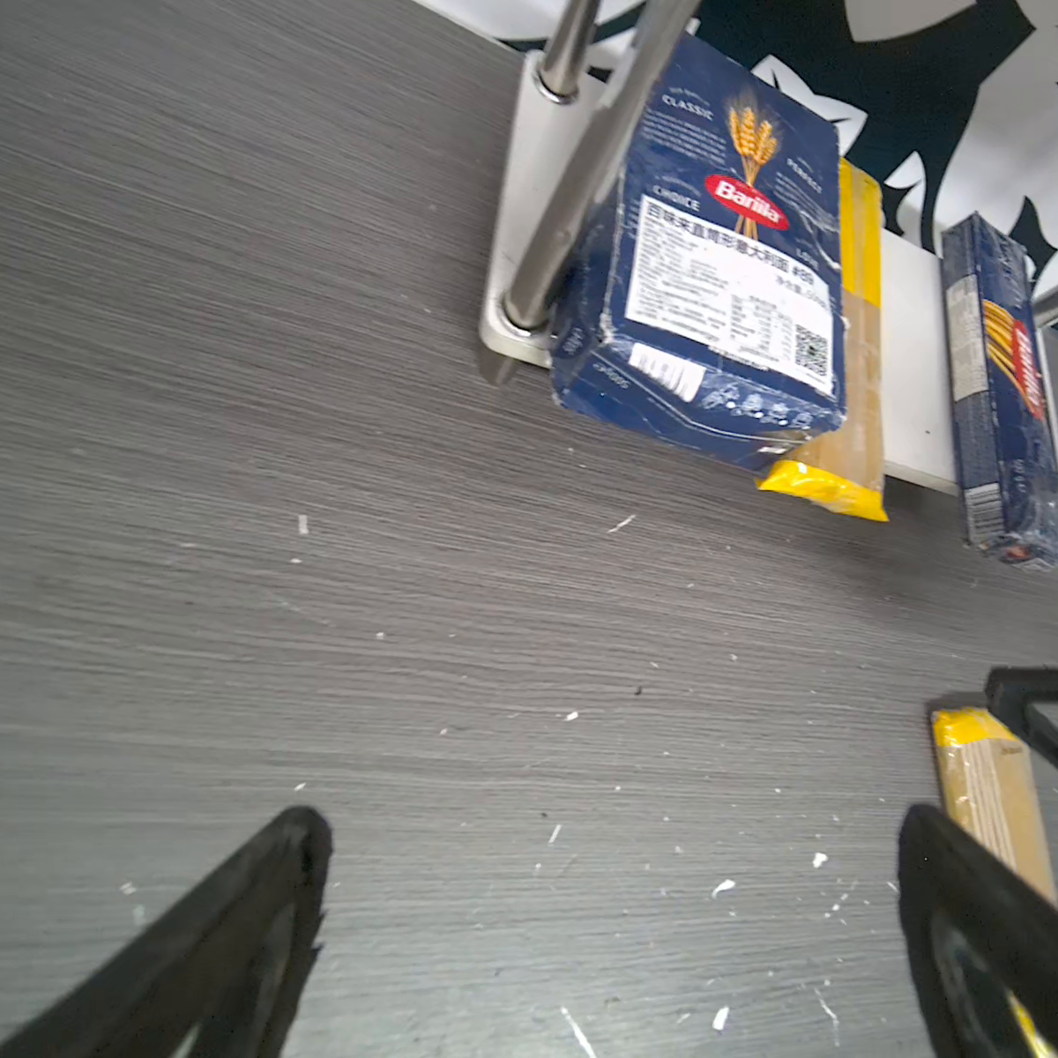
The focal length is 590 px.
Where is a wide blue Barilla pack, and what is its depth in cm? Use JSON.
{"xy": [697, 314], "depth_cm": 28.1}
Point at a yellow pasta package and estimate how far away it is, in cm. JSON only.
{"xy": [832, 472], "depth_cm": 34.2}
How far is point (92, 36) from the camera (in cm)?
33.0
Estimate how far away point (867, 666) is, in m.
0.446
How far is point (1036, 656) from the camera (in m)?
0.533
